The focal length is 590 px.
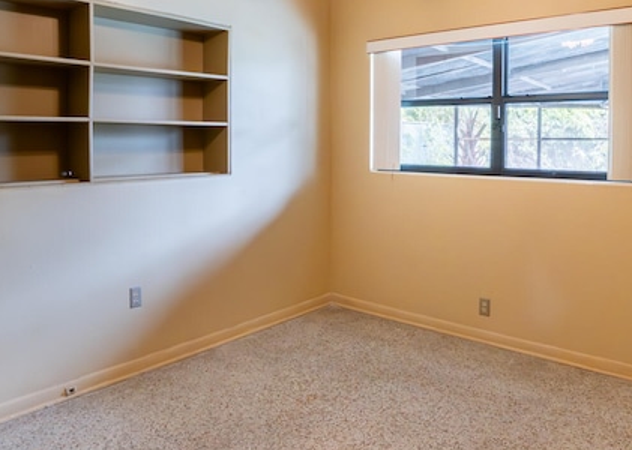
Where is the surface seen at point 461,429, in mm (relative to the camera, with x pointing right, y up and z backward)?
(666, -949, -2774)

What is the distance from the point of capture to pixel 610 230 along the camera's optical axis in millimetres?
3528

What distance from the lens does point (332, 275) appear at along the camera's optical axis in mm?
4871

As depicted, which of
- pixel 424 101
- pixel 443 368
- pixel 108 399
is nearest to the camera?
pixel 108 399

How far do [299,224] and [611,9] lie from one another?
2369mm

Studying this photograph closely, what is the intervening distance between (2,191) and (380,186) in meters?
2.69

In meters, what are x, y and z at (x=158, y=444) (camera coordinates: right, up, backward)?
(-0.70, -0.97, -2.51)

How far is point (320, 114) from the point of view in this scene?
465 centimetres

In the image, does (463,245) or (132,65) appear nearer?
(132,65)

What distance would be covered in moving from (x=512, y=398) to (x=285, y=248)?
1905 millimetres

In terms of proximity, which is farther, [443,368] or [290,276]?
[290,276]

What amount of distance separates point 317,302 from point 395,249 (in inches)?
31.1

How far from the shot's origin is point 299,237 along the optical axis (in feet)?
14.8

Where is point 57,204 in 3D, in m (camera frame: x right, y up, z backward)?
(-1.33, 0.10, -2.90)

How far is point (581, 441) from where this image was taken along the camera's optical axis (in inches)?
106

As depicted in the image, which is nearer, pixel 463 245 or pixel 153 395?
pixel 153 395

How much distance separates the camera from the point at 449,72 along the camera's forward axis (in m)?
4.20

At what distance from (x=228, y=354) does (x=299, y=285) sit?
1.05 m

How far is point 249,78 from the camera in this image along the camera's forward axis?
13.0 feet

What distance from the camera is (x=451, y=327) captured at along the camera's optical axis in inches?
165

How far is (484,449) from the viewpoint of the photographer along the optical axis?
2.60 m

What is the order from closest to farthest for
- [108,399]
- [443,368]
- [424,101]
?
[108,399]
[443,368]
[424,101]

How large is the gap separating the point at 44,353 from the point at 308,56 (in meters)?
2.85
